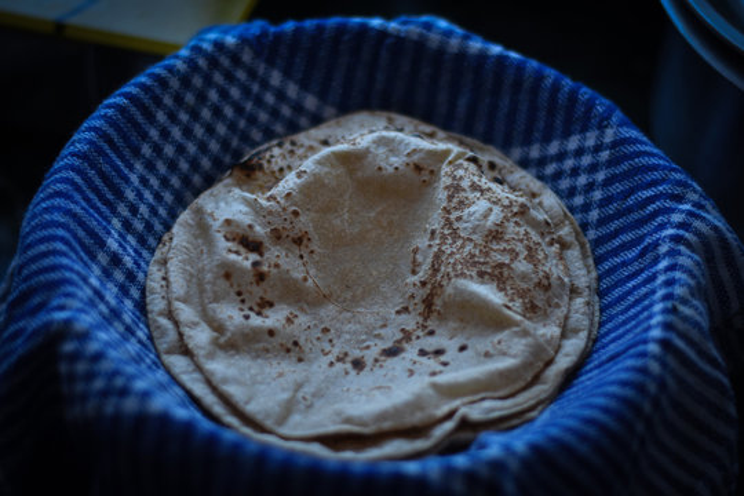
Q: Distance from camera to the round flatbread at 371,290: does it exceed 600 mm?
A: no
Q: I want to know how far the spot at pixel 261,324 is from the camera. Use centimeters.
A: 42.6
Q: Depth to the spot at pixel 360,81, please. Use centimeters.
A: 53.1
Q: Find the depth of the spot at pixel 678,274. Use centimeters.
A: 41.3
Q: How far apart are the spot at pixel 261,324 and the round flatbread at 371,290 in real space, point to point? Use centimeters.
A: 5.2
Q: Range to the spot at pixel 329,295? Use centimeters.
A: 44.9
